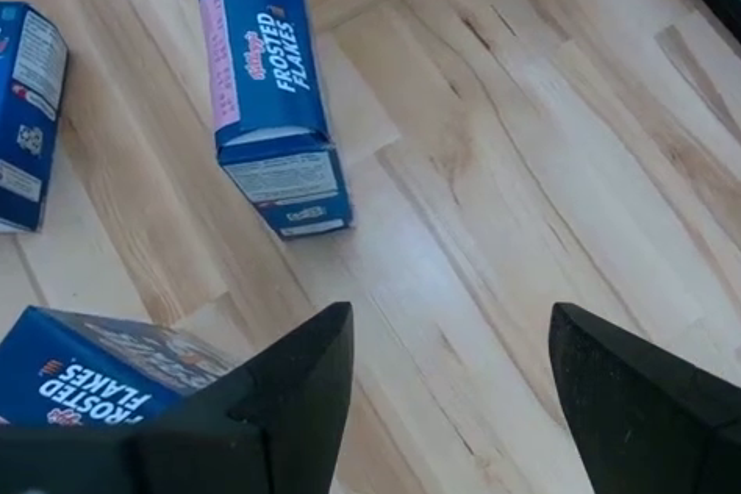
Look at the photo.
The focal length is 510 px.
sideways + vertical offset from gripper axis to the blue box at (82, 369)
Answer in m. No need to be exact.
left: 0.11 m; down: 0.03 m
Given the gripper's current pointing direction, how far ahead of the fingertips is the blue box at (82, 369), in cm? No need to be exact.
3 cm
